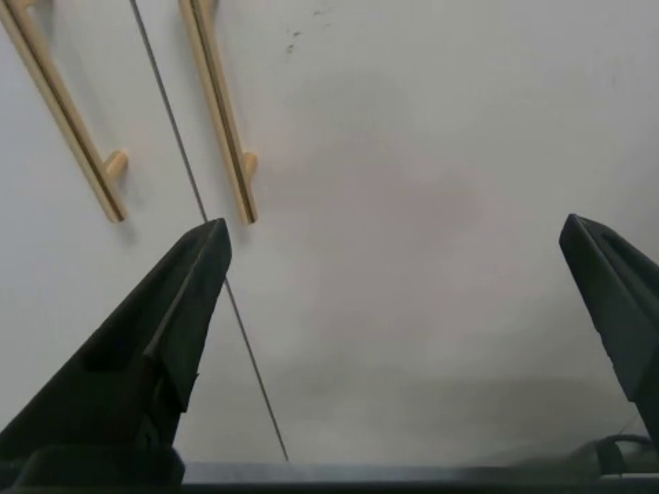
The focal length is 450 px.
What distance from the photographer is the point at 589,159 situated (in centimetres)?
23.0

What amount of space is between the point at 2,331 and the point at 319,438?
332 mm

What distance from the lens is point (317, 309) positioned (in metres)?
0.337

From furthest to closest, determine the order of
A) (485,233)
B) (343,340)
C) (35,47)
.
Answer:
(343,340) → (485,233) → (35,47)

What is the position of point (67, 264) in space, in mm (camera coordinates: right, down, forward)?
(-178, 12, 314)

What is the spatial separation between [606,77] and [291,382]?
1.142 ft

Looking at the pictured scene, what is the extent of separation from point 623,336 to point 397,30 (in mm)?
155

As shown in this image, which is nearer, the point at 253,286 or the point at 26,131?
the point at 26,131

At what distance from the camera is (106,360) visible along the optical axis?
0.275 ft

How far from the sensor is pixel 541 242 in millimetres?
276

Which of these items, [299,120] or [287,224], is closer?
[299,120]

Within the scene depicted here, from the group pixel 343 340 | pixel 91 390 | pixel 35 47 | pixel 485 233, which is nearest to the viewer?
pixel 91 390

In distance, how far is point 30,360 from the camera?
41.1 cm

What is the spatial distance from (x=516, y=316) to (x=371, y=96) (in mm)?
215

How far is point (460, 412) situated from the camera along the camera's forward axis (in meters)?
0.459

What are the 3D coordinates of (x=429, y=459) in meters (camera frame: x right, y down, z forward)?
(0.131, 0.279, 0.567)

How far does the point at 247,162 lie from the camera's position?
24.2 cm

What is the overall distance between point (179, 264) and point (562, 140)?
206 millimetres

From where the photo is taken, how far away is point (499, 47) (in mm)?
192

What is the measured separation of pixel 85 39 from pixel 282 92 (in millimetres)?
88

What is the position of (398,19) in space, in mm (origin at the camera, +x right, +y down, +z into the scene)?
(30, -97, 187)

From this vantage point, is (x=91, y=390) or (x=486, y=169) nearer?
(x=91, y=390)

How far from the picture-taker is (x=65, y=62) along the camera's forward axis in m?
0.211
